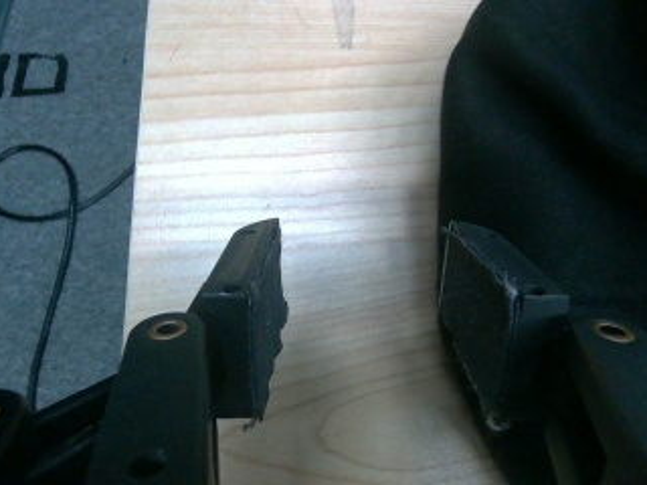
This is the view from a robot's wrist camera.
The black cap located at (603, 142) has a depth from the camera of 14.6 cm.
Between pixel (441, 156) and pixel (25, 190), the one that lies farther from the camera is pixel (25, 190).
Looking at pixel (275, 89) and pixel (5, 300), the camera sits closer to pixel (275, 89).
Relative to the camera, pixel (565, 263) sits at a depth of 13.5 cm.
